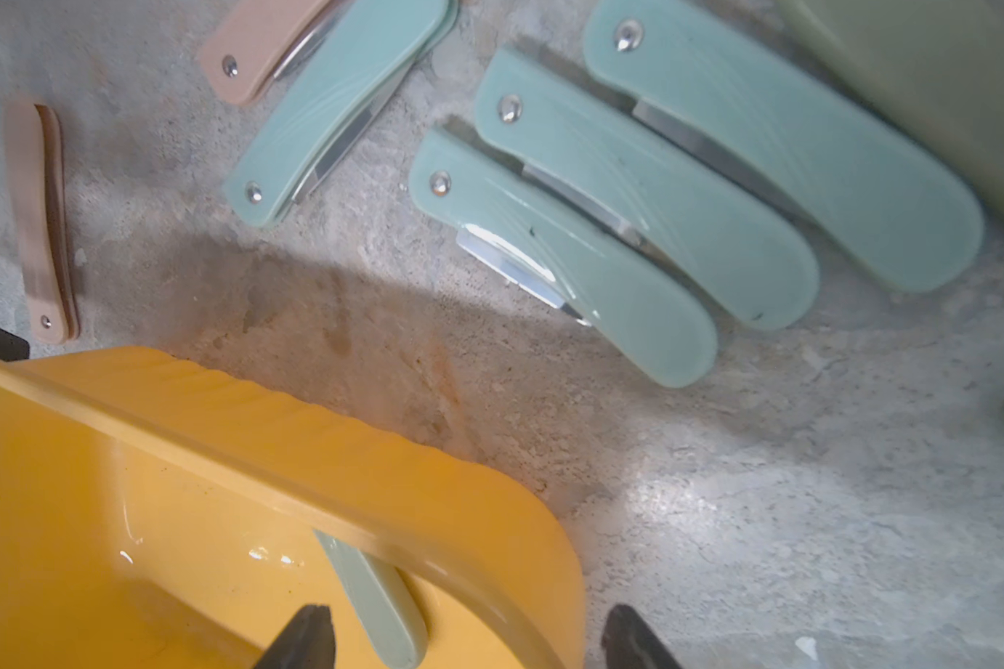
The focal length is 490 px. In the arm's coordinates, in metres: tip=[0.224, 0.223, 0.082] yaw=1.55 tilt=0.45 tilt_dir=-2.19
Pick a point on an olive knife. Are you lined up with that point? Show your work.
Olive knife: pixel (381, 602)
Going straight down, the gripper lands at: (548, 465)
Offset right in the picture ~ -0.058 m
Offset up in the picture ~ -0.055 m
Picture right, in the arm's axes = (cos(yaw), sin(yaw)) = (cos(1.55), sin(1.55)) = (0.021, 1.000)
Picture up, in the arm's axes = (-sin(yaw), cos(yaw)) = (-1.000, 0.021)
Move = offset right * picture right + offset up * picture up = -0.058 * (0.021, 1.000) + (-0.055) * (-1.000, 0.021) = (0.054, -0.059) m
Goal = tip + move = (0.224, 0.223) + (0.054, -0.059) = (0.278, 0.164) m
Distance to move = sqrt(0.054**2 + (-0.059)**2) = 0.080 m
Lined up (within 0.02 m)? 0.080 >= 0.02, so no
